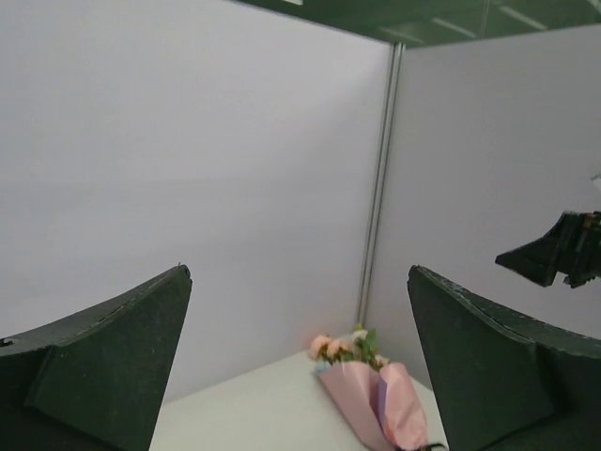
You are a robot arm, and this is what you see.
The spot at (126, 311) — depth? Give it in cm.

9.7 cm

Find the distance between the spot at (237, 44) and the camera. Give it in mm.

748 mm

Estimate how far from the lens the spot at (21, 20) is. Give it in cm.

54.7 cm

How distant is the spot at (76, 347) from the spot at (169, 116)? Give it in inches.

28.3 in

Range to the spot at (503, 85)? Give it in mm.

843 mm

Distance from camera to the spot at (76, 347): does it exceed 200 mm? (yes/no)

No

